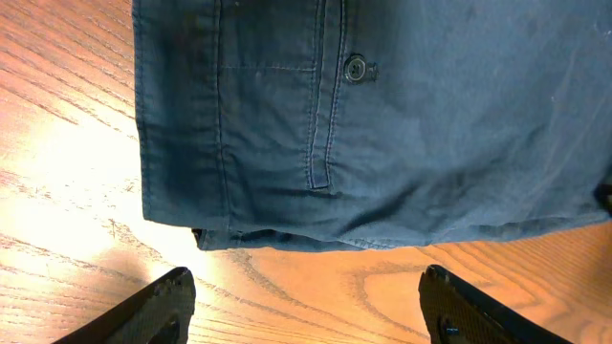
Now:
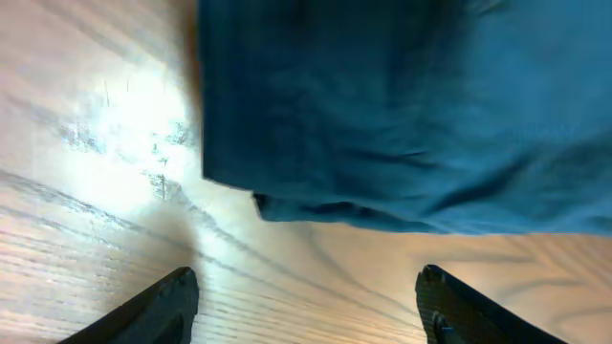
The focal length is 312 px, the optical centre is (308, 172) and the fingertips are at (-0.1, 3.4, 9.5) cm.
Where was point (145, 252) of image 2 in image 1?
[98, 288]
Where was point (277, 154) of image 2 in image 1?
[204, 196]
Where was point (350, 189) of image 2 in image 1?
[268, 219]
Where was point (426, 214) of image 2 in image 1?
[338, 234]
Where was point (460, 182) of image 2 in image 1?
[363, 206]
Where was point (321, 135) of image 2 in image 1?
[240, 178]
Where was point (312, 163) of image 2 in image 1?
[233, 201]
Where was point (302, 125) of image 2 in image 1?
[223, 172]
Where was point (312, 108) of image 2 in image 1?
[232, 158]
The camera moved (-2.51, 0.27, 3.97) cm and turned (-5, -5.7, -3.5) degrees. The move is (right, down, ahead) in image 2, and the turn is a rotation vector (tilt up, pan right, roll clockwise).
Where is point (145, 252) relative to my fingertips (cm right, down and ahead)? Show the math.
Same point in image 1: (98, 288)
Lens distortion: small
Without the rotation = (98, 288) rotated by (5, 5.7, 3.5) degrees = (140, 241)
Parallax in y = 241 − 252 = -11 px
Pixels from centre = 241 − 172 = 69 px
Depth = (focal length × move down − pixels from centre × move ahead) ÷ parallax = (312 × 0.27 − 69 × 3.97) ÷ (-11) = (84.24 − 273.93) ÷ (-11) = -189.69 ÷ (-11) = 17.2 cm
Right of the camera = (x − centre x) × depth ÷ focal length = (145 − 308) × 17.2 ÷ 312 = -9.0 cm
Down from the camera = (y − centre y) × depth ÷ focal length = (252 − 172) × 17.2 ÷ 312 = 4.4 cm
Offset = (right, down, depth) − fingertips = (-9.0, 4.4, 17.2) − (-0.1, 3.4, 9.5) = (-8.9, 1.0, 7.7) cm
If I closed now, would that point be between the fingertips? no
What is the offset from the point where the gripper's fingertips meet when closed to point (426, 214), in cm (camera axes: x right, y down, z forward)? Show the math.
Same point in image 1: (338, 234)
Lens distortion: small
Without the rotation = (338, 234) rotated by (5, 5.7, 3.5) degrees = (366, 209)
Parallax in x = 366 − 426 = -60 px
Pixels from centre = 366 − 308 = 58 px
Depth = (focal length × move right − pixels from centre × move ahead) ÷ parallax = (312 × (-2.51) − 58 × 3.97) ÷ (-60) = (-783.12 − 230.26) ÷ (-60) = -1013.38 ÷ (-60) = 16.9 cm
Right of the camera = (x − centre x) × depth ÷ focal length = (426 − 308) × 16.9 ÷ 312 = 6.4 cm
Down from the camera = (y − centre y) × depth ÷ focal length = (214 − 172) × 16.9 ÷ 312 = 2.3 cm
Offset = (right, down, depth) − fingertips = (6.4, 2.3, 16.9) − (-0.1, 3.4, 9.5) = (6.5, -1.1, 7.4) cm
If I closed now, would that point be between the fingertips? no
